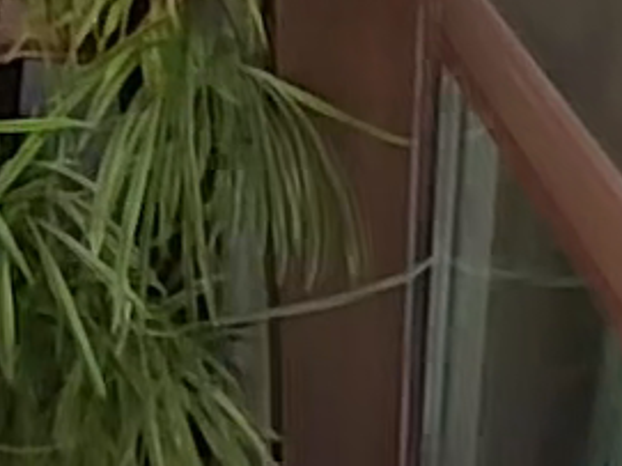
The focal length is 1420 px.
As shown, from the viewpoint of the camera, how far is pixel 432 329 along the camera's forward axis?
1195 mm

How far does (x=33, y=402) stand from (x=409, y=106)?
386mm

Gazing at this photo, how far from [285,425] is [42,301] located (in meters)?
0.286

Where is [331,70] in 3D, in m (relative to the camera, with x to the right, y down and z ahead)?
(0.016, -0.126, 1.109)

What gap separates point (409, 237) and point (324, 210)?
85mm

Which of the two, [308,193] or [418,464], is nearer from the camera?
[308,193]

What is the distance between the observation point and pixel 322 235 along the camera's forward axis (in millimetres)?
1120

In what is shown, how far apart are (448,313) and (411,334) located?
40mm

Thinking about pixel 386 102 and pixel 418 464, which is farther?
pixel 418 464

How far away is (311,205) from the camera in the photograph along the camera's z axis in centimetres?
111.4

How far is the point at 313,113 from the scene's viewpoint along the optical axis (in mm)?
1107

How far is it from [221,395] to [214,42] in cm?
28.0

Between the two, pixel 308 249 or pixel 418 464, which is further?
pixel 418 464

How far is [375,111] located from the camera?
3.709ft

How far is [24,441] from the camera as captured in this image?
45.82 inches

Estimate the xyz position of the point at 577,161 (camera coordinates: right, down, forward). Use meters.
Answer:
(0.126, -0.034, 0.700)

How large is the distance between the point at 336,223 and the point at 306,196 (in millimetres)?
32

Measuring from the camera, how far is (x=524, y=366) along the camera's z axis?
4.095 feet

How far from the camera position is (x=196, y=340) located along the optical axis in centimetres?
115.1

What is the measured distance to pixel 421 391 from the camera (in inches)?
48.47

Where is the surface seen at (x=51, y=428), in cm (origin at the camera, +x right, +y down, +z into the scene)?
(-21.5, 16.3, 117.1)
